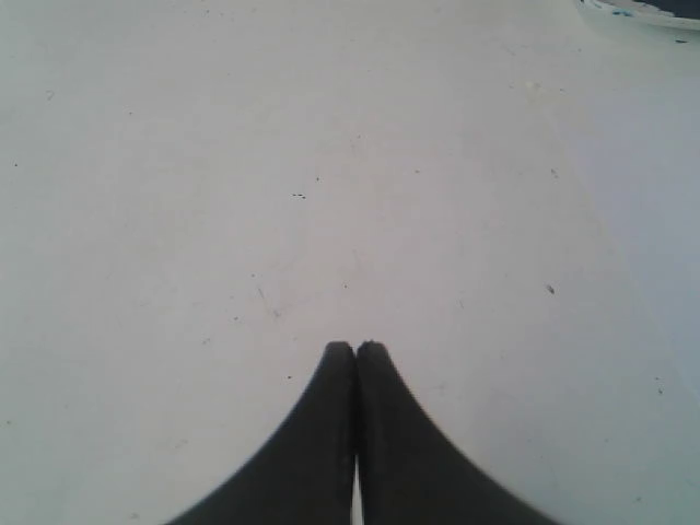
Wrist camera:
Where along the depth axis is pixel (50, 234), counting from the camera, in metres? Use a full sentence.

From where the picture was taken, pixel (50, 234) is about 0.325 m away.

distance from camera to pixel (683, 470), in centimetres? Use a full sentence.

Pixel (683, 470) sits 18.7 cm from the camera.

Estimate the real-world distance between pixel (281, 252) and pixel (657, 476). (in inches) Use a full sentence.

Taking depth into account, pixel (281, 252) and pixel (657, 476) are 7.4 in apart.

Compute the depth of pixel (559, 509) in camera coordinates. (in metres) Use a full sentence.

Pixel (559, 509) has a depth from the camera of 0.185 m.

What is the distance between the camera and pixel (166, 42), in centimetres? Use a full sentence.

Along the camera's viewing axis, pixel (166, 42) is 46.4 cm out.

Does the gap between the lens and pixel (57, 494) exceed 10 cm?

Yes

